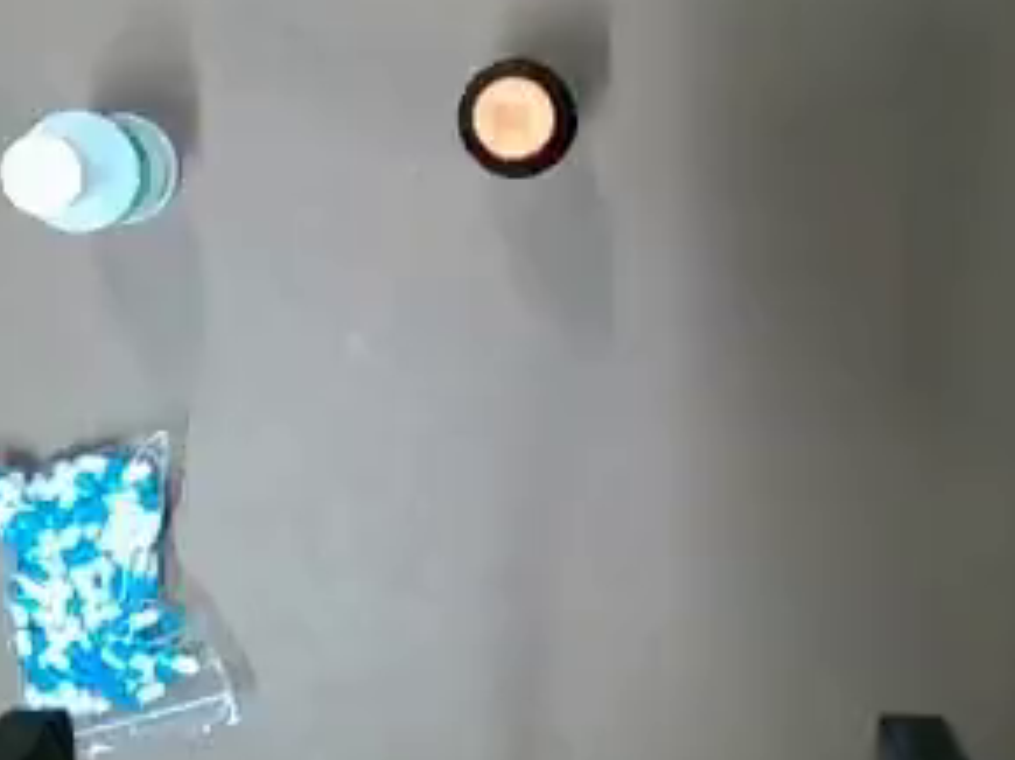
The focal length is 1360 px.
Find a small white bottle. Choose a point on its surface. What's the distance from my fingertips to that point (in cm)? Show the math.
Where the fingertips would meet: at (483, 737), depth ≈ 15.6 cm
Small white bottle: at (85, 169), depth ≈ 49.2 cm
Ahead = object depth − fingertip depth = 49.2 − 15.6 = 33.6 cm
Right of the fingertips ≈ -16.2 cm
Down from the fingertips ≈ -9.6 cm
Total distance = √(ahead² + right² + down²) = √(33.6² + (-16.2)² + (-9.6)²) = 38.5 cm
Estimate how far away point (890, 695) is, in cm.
60.2
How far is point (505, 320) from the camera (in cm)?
58.4
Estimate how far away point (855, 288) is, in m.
0.582
